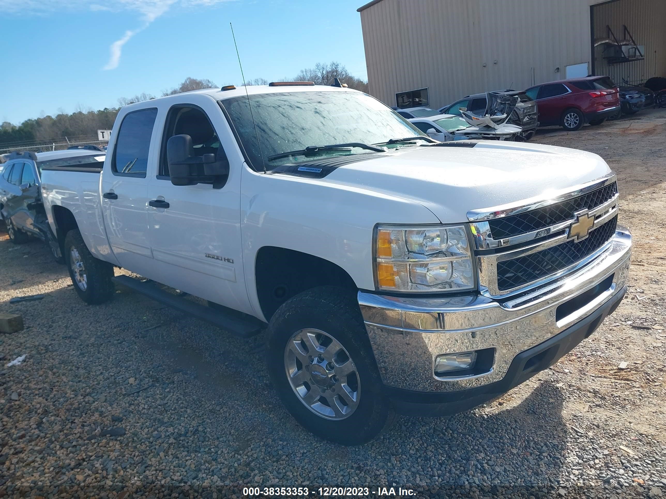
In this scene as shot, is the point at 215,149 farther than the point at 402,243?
Yes

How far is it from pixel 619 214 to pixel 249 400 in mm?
6455

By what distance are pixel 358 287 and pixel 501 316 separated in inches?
27.3

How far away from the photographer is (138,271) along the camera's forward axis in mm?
4906

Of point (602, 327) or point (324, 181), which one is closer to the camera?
point (324, 181)

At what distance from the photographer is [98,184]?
5.07 metres

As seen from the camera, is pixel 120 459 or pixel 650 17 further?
pixel 650 17

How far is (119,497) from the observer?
2.81m

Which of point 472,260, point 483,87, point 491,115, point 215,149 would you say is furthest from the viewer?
point 483,87

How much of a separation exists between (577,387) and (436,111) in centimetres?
1476

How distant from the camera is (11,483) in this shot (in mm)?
2988

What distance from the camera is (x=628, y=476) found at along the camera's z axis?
2654 millimetres

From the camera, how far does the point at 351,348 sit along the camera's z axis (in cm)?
272

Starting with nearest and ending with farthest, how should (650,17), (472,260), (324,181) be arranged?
(472,260), (324,181), (650,17)

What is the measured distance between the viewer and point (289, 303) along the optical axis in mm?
3037

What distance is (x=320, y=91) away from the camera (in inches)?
169

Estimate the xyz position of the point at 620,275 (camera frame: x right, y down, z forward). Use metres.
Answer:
(1.78, 0.16, 3.28)

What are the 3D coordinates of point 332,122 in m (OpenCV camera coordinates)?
(0.00, -0.93, 3.88)

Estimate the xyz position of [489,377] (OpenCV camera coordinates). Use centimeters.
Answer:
(75, 61, 253)

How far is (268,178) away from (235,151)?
0.42 m

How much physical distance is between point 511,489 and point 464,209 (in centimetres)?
142

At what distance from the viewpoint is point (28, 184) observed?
9.09 meters

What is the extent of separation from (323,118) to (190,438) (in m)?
2.37
